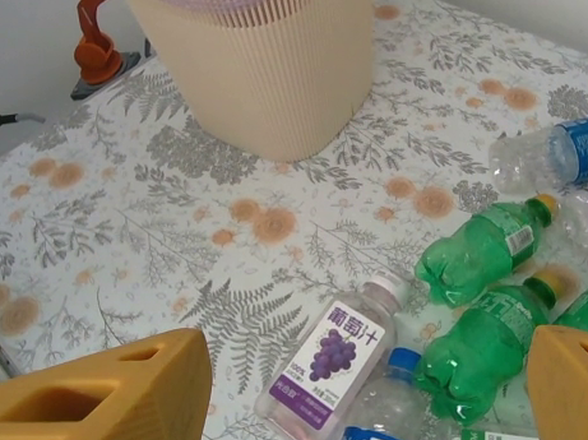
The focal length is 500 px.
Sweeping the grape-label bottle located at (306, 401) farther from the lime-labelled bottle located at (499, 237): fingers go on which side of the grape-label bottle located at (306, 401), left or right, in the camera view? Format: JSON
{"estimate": "right"}

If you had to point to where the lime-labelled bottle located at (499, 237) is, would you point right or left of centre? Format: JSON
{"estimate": "right"}

